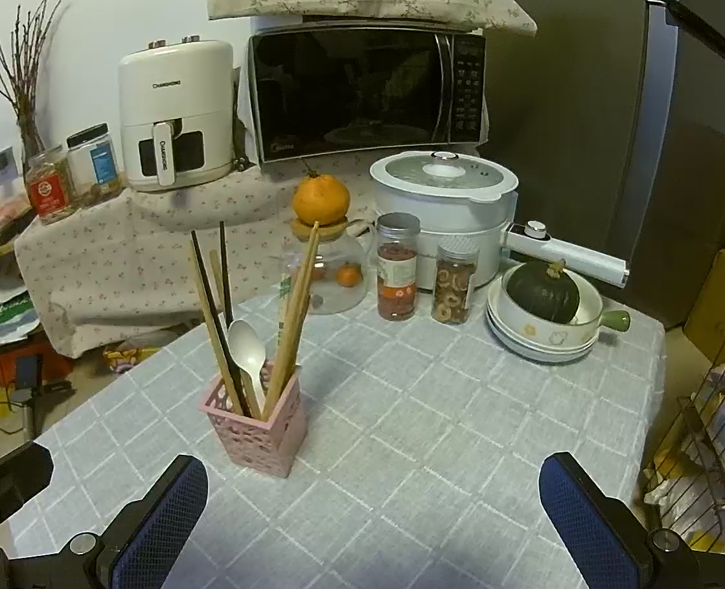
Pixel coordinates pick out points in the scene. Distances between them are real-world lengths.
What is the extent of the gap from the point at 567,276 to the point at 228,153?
2.144 feet

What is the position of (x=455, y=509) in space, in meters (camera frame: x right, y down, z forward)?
(0.090, 0.206, 0.337)

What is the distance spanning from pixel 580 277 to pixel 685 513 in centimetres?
41.8

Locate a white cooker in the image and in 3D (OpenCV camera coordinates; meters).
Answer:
(444, 199), at (0.111, -0.132, 0.527)

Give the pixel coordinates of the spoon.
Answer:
(248, 351)

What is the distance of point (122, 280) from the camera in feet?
2.358

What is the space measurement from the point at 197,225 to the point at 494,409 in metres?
0.629

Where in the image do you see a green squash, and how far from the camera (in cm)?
(543, 293), 46.7 cm

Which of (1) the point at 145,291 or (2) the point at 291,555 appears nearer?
(2) the point at 291,555

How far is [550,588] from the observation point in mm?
256

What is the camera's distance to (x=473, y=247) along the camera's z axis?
52.1 centimetres

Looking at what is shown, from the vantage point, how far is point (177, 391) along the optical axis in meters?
0.472

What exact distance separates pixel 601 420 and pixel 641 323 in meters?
0.256

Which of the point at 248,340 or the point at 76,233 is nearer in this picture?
the point at 248,340

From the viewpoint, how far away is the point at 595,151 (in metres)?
0.672

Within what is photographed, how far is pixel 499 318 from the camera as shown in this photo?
1.684ft

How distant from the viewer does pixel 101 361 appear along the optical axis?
888mm

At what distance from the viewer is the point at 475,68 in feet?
2.235

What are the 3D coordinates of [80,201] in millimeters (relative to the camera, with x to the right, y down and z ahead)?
(-578, -211, 658)

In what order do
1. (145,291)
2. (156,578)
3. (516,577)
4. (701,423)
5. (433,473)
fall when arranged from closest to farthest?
(156,578) → (516,577) → (433,473) → (701,423) → (145,291)

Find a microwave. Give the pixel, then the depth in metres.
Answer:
(367, 89), 0.657 metres
